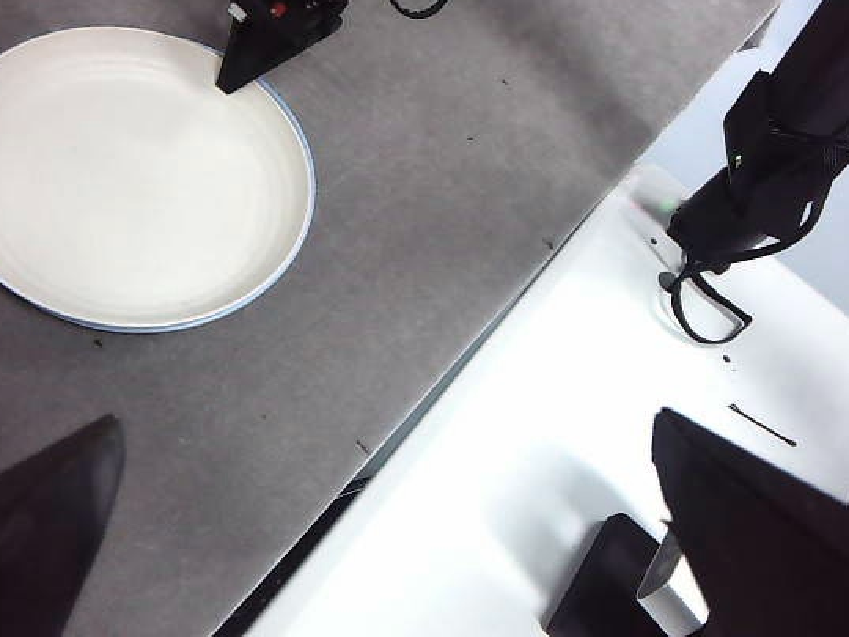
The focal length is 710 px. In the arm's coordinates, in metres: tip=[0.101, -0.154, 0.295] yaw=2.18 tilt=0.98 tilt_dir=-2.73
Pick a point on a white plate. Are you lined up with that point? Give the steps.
White plate: at (135, 197)
Going straight down, the gripper lands at: (235, 634)
Gap right in the picture: about -0.091 m
Gap up in the picture: about 0.238 m
Picture right, in the arm's axes = (cos(yaw), sin(yaw)) = (cos(2.18), sin(2.18)) = (-0.572, 0.820)
Picture up, in the arm's axes = (-sin(yaw), cos(yaw)) = (-0.820, -0.572)
Move = gap right * picture right + gap up * picture up = -0.091 * (-0.572, 0.820) + 0.238 * (-0.820, -0.572) = (-0.143, -0.211) m
New position = tip + move = (0.101, -0.154) + (-0.143, -0.211) = (-0.042, -0.365) m
Distance to move = sqrt((-0.143)^2 + (-0.211)^2) = 0.255 m
Lined up (within 0.02 m)? 0.255 >= 0.02, so no
